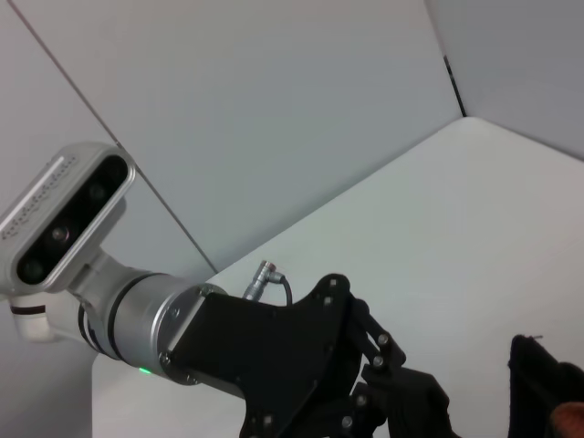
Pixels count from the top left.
[request] Find the distance between the spot at (503, 318) and the camera. (in mm)
[reply] ~477 millimeters
[request] Find the distance between the spot at (435, 159) and the camera. (in mm)
[reply] ~707 millimeters
[request] Find the distance between the spot at (413, 311) and the camera. (in mm)
[reply] ~528 millimeters
[request] Find the distance between the spot at (152, 351) and the camera. (in mm)
[reply] ~252 millimeters
[request] Find the distance between the spot at (244, 252) and the camera. (in mm)
[reply] ~771 millimeters
[request] Find the distance between the spot at (233, 103) and the camera. (in mm)
[reply] ~676 millimeters
